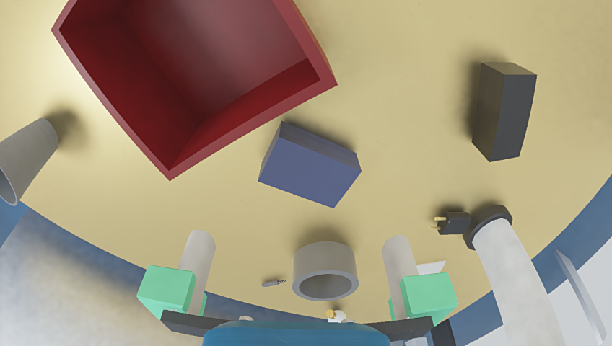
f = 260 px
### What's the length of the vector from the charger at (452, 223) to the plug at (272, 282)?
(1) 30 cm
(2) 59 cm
1

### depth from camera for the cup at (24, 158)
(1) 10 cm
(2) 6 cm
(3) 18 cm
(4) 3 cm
3

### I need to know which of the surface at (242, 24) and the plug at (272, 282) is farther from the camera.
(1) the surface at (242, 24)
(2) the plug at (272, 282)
2

